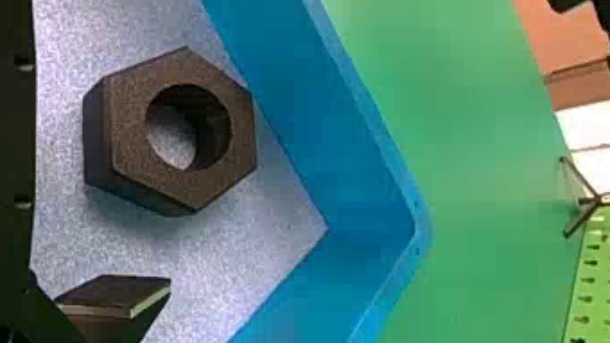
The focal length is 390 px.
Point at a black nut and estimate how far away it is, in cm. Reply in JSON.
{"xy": [178, 81], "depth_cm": 22.8}
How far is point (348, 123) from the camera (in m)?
0.277
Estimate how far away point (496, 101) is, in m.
0.673
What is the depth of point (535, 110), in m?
0.822
